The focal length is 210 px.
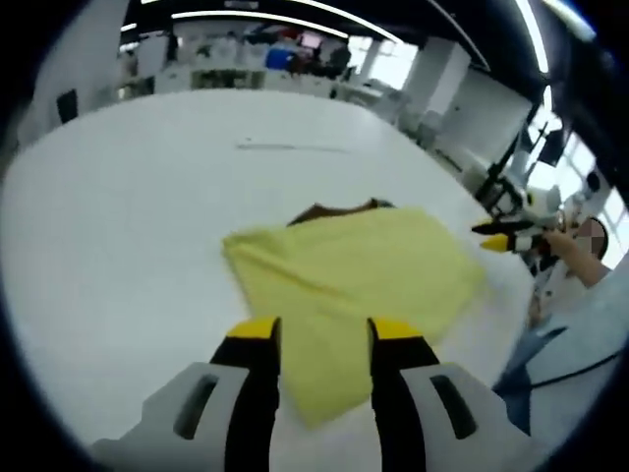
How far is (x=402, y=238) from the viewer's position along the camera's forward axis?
305 mm

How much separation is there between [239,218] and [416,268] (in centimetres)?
24.7

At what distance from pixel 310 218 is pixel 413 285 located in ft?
0.531

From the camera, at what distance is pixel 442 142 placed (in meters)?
4.092

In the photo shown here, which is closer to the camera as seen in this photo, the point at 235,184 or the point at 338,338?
the point at 338,338

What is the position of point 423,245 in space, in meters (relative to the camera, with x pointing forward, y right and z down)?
(0.312, 0.164, 0.024)

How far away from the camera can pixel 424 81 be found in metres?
3.120

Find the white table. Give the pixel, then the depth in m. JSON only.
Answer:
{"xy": [146, 217], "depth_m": 0.194}

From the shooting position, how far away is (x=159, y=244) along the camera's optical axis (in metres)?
0.180

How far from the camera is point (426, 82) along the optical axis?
3088 mm

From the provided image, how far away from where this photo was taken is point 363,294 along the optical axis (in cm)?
21.9

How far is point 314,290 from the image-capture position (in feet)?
0.669

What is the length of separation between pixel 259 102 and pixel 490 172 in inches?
38.92

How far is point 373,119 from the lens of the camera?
0.879 metres

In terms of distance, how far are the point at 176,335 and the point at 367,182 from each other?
1.278 feet

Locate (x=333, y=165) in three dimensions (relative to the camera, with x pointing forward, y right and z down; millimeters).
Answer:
(407, 23, -130)

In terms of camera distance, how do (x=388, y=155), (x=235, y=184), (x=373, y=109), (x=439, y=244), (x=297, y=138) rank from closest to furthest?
1. (x=235, y=184)
2. (x=439, y=244)
3. (x=297, y=138)
4. (x=388, y=155)
5. (x=373, y=109)

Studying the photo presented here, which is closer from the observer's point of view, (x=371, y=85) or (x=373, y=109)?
(x=373, y=109)

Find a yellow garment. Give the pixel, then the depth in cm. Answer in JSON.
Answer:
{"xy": [369, 279], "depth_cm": 23.6}
